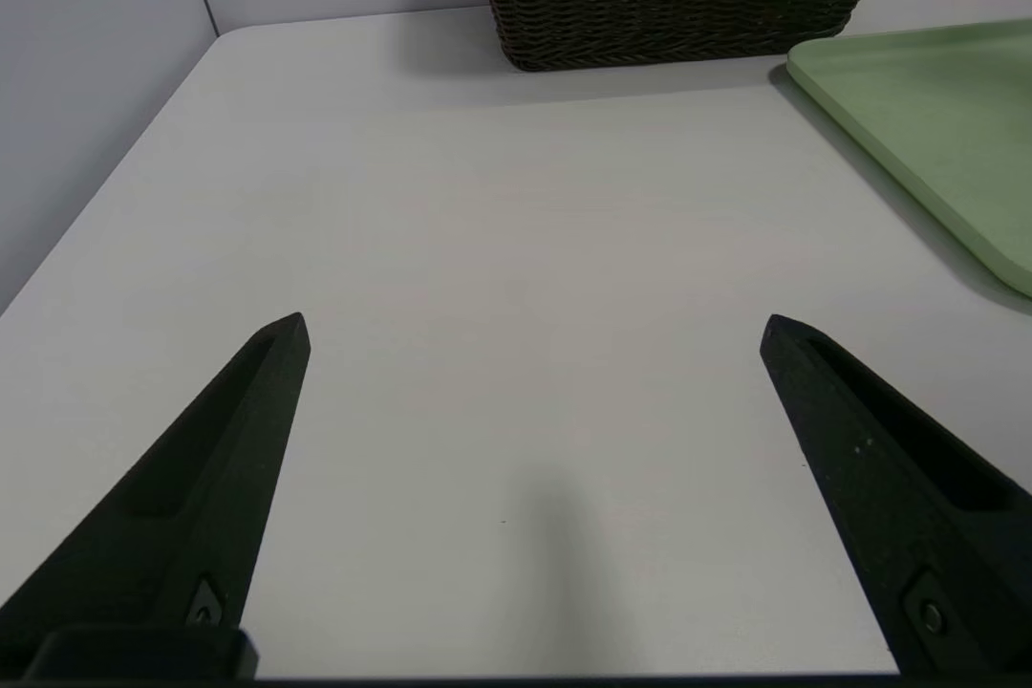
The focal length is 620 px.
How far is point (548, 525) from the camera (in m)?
0.193
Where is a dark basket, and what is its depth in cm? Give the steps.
Position in the image: (670, 33)
Endpoints: (499, 36), (829, 36)
Size in pixels = 829 - 499 = 330 px
Real size ≈ 22.8 cm
Depth = focal length * real size / size in pixels = 620 * 22.8 / 330 = 42.8 cm
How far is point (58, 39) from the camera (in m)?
0.365
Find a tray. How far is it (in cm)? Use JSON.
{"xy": [958, 123], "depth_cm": 34.0}
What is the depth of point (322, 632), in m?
0.175
